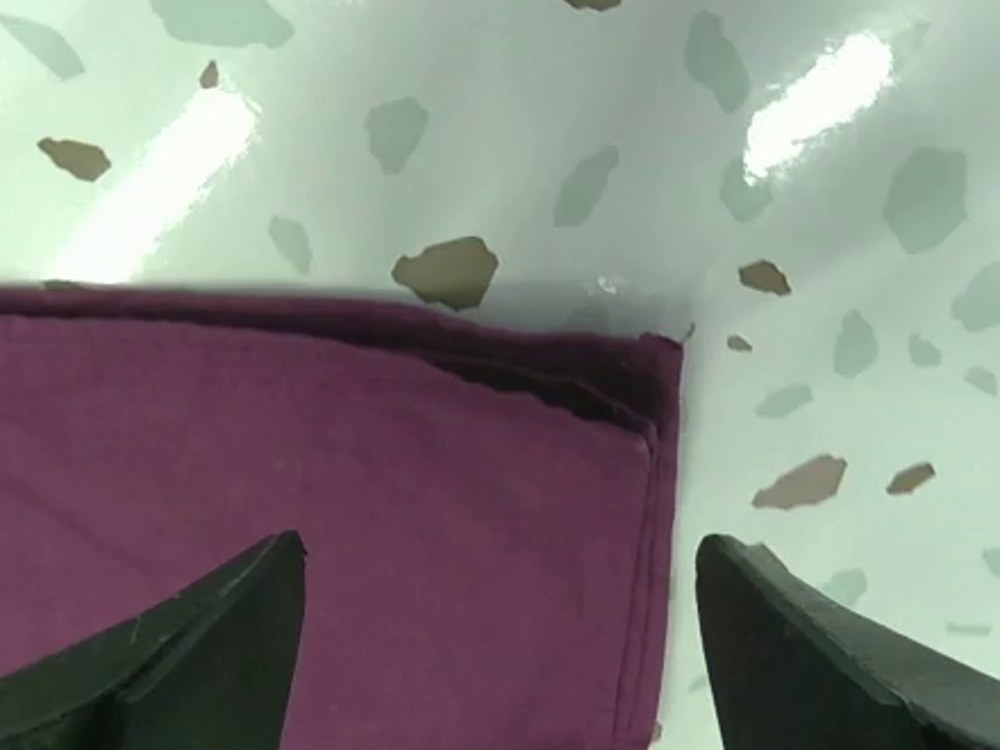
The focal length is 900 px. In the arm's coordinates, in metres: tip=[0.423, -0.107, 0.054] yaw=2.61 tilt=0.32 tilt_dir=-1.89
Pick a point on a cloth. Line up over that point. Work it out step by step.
Cloth: pixel (1, 471)
Where the gripper would land: (515, 425)
Error right in the picture ≈ -0.118 m
Error up in the picture ≈ -0.018 m
Picture right, in the arm's axes = (cos(yaw), sin(yaw)) = (cos(2.61), sin(2.61)) = (-0.862, 0.507)
Picture up, in the arm's axes = (-sin(yaw), cos(yaw)) = (-0.507, -0.862)
Move = error right * picture right + error up * picture up = -0.118 * (-0.862, 0.507) + (-0.018) * (-0.507, -0.862) = (0.111, -0.044) m
Goal = tip + move = (0.423, -0.107) + (0.111, -0.044) = (0.534, -0.151) m
Length of the move = sqrt(0.111^2 + (-0.044)^2) = 0.119 m
Lined up to begin with (within 0.02 m)? 0.119 >= 0.02, so no
